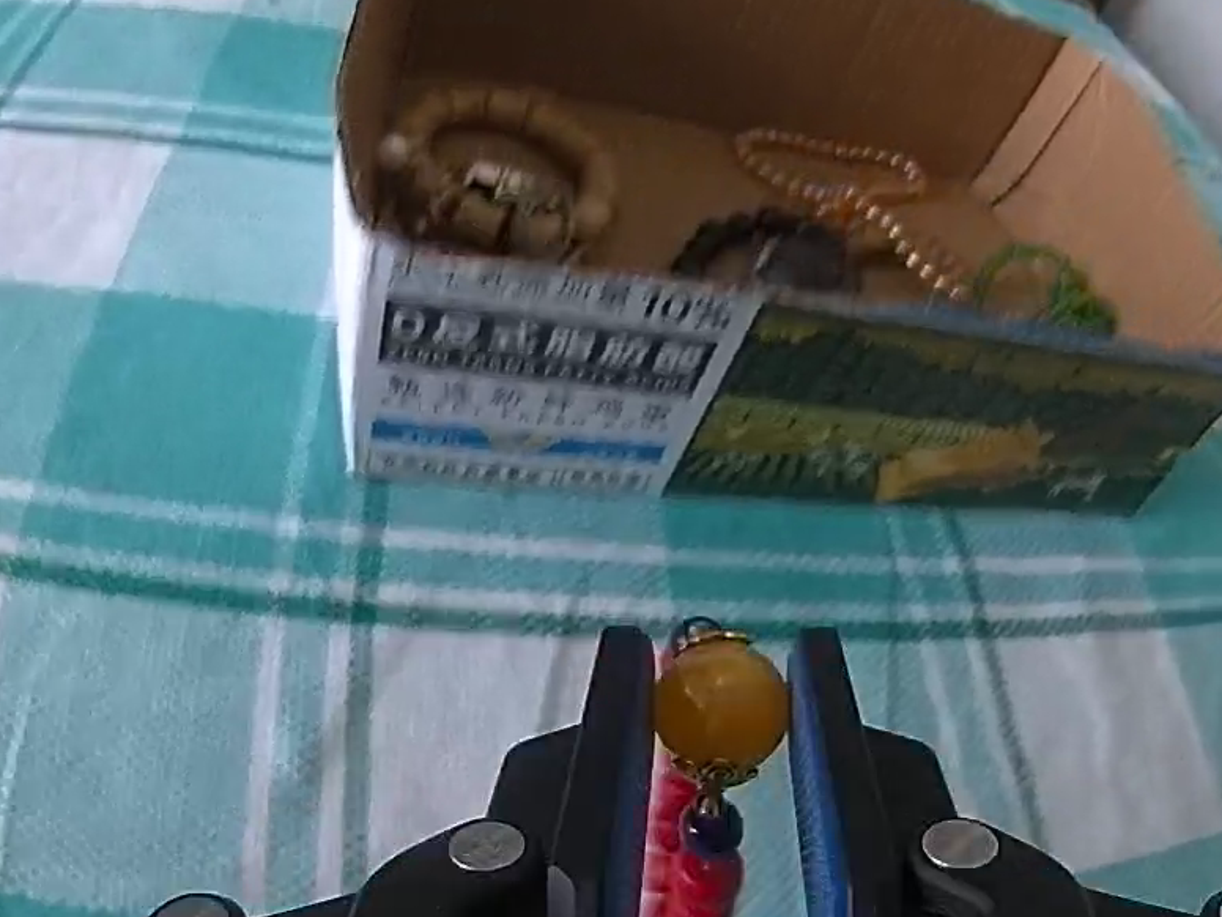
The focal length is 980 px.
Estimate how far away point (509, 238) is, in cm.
29.3
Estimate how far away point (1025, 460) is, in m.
0.295
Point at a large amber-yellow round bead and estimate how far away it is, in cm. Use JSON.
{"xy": [717, 701], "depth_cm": 11.1}
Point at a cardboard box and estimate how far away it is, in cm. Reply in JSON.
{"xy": [682, 25], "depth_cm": 37.0}
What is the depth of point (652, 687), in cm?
11.3
